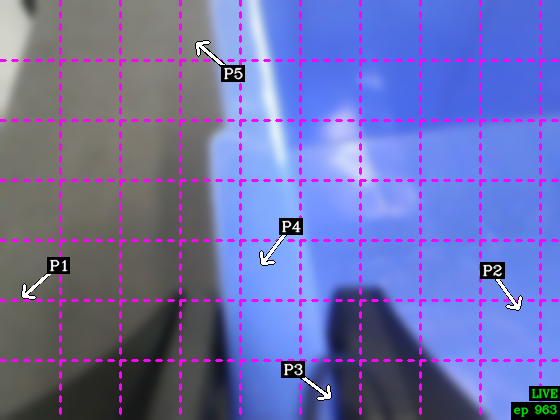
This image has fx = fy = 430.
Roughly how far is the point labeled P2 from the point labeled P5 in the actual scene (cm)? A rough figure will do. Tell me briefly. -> Roughly 56 cm.
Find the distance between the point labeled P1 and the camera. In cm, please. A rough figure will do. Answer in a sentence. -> The point labeled P1 sits about 44 cm away.
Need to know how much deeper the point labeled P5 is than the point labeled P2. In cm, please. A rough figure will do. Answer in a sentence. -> That's about 39 cm.
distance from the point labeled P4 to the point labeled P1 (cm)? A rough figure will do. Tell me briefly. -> Roughly 43 cm.
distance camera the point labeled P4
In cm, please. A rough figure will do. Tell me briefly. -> 10 cm.
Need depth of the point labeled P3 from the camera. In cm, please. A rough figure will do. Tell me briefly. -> Approximately 8 cm.
